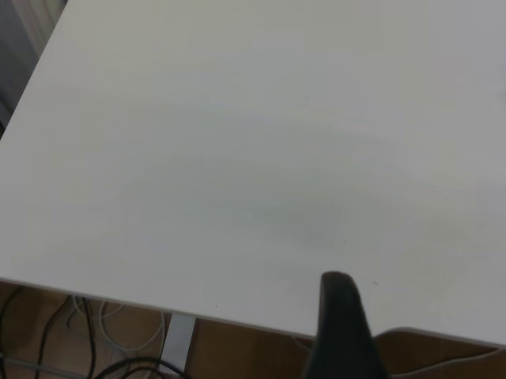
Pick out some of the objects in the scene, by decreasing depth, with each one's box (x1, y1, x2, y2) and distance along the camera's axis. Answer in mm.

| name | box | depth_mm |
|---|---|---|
| black cable | [35, 296, 71, 379] | 1205 |
| black cable | [95, 357, 192, 379] | 1152 |

